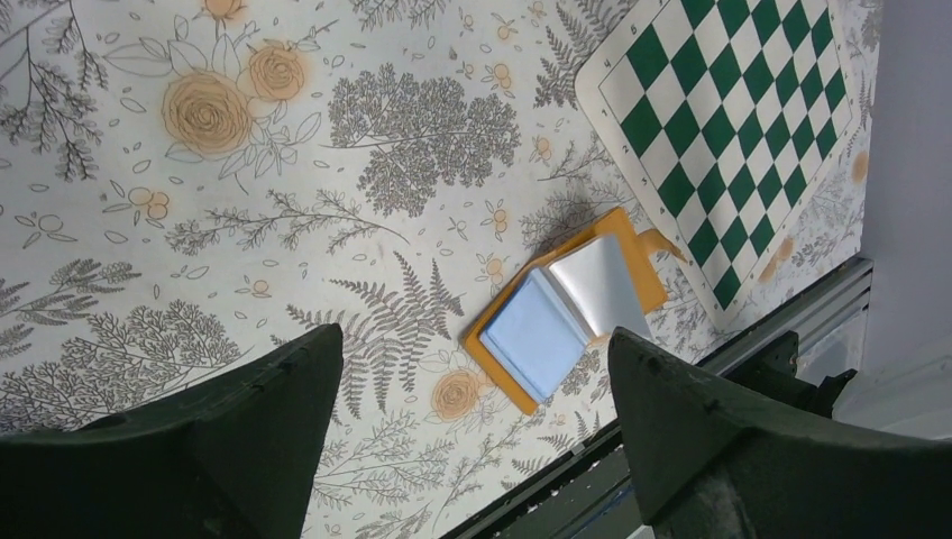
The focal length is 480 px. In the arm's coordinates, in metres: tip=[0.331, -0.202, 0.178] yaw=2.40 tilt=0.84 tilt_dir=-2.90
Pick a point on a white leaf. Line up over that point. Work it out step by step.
White leaf: pixel (309, 126)
Where the gripper would land: (327, 257)
Error right in the image ≈ -0.007 m
Error up in the image ≈ 0.075 m
Image right, in the arm's axes = (cos(yaw), sin(yaw)) = (cos(2.40), sin(2.40)) = (-0.737, 0.675)
Image up, in the arm's axes = (-sin(yaw), cos(yaw)) = (-0.675, -0.737)
Move = error right * image right + error up * image up = -0.007 * (-0.737, 0.675) + 0.075 * (-0.675, -0.737) = (-0.045, -0.060) m
New position = tip + move = (0.331, -0.202) + (-0.045, -0.060) = (0.286, -0.262) m
Distance to move = sqrt((-0.045)^2 + (-0.060)^2) = 0.075 m
Lined up already (within 0.02 m)? 0.075 >= 0.02, so no
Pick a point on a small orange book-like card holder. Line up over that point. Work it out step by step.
Small orange book-like card holder: pixel (613, 224)
Where the gripper would land: (327, 257)
Error right in the image ≈ 0.200 m
Error up in the image ≈ 0.014 m
Image right, in the arm's axes = (cos(yaw), sin(yaw)) = (cos(2.40), sin(2.40)) = (-0.737, 0.675)
Image up, in the arm's axes = (-sin(yaw), cos(yaw)) = (-0.675, -0.737)
Move = error right * image right + error up * image up = 0.200 * (-0.737, 0.675) + 0.014 * (-0.675, -0.737) = (-0.157, 0.125) m
New position = tip + move = (0.331, -0.202) + (-0.157, 0.125) = (0.174, -0.077) m
Distance to move = sqrt((-0.157)^2 + 0.125^2) = 0.201 m
Lined up already (within 0.02 m)? 0.201 >= 0.02, so no
